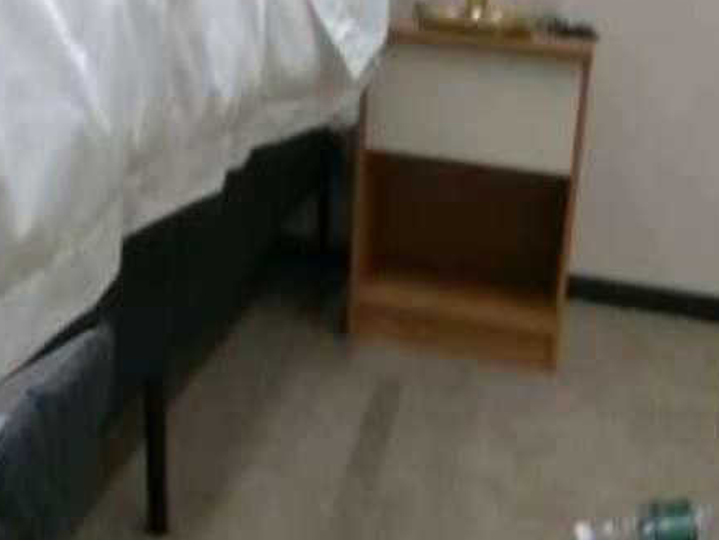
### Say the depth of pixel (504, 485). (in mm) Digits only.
1162

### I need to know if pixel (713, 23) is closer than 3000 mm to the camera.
yes

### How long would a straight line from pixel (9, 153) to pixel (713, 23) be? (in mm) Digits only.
1616

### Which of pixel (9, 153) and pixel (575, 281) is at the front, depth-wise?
pixel (9, 153)

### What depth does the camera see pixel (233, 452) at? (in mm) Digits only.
1192

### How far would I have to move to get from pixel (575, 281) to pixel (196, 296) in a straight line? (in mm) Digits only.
1135

